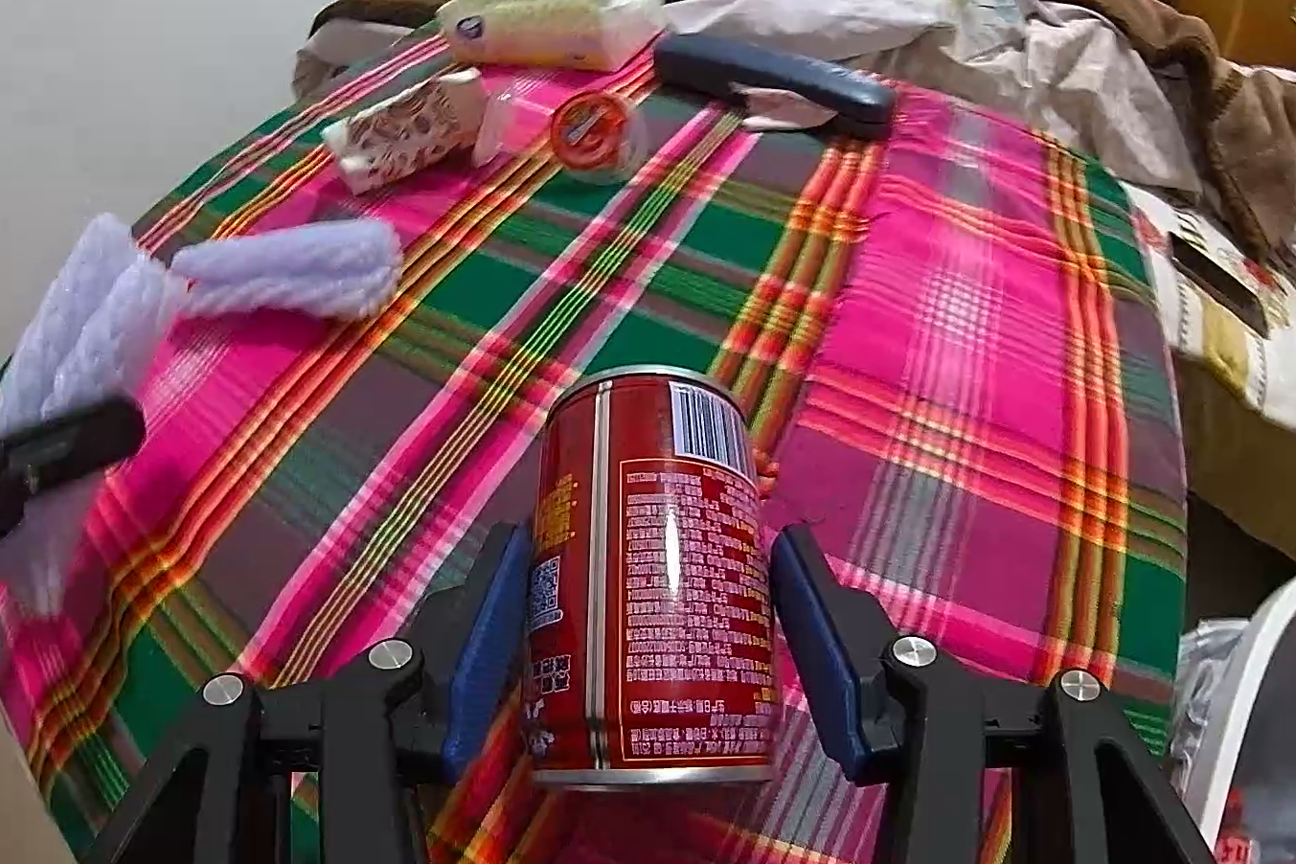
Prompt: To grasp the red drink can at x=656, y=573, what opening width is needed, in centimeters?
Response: 4.4 cm.

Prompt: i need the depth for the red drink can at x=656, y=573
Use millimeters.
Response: 97 mm.

